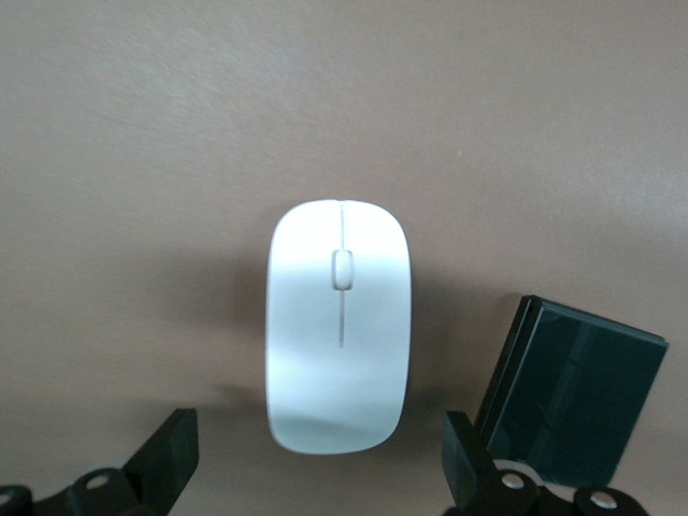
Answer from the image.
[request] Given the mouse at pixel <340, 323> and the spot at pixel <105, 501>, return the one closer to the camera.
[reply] spot at pixel <105, 501>
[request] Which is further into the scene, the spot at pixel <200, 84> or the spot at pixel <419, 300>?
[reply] spot at pixel <419, 300>
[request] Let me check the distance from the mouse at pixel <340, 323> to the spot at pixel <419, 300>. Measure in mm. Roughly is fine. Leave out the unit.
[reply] 44
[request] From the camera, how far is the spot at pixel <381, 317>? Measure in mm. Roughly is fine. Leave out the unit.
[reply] 158
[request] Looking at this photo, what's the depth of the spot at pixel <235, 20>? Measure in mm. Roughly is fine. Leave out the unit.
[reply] 153
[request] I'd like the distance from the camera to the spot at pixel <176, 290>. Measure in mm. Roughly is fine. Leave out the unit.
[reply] 167
